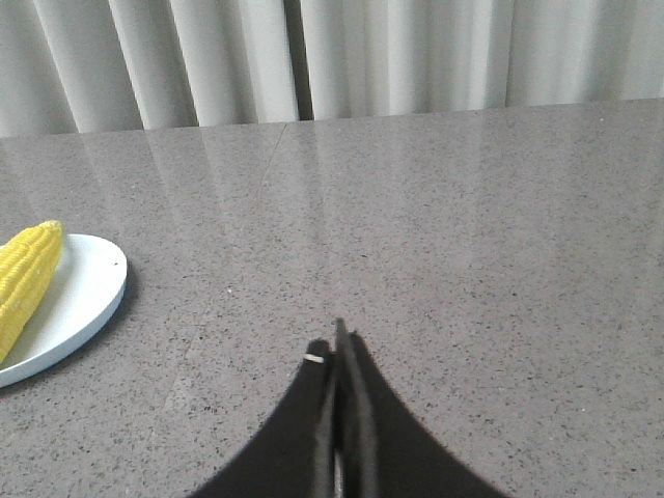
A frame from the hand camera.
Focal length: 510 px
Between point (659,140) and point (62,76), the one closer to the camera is point (659,140).
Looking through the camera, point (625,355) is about 32.7 cm away.
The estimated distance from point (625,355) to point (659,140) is 37.7 cm.
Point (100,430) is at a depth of 31.4 cm.
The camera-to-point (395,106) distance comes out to 75.0 cm.
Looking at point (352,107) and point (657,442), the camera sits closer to point (657,442).
